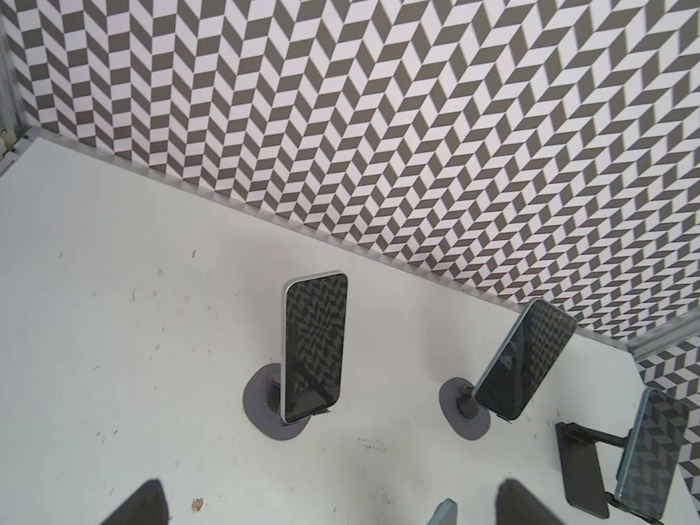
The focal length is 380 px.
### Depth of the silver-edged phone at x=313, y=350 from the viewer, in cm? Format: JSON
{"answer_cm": 37.0}

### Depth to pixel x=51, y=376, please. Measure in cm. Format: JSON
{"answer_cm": 35.3}

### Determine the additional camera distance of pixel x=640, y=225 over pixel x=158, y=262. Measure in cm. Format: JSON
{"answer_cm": 15.6}

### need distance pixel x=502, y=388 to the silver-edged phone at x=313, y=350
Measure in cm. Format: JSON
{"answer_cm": 26.3}

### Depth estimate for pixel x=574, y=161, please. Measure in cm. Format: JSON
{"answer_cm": 55.5}

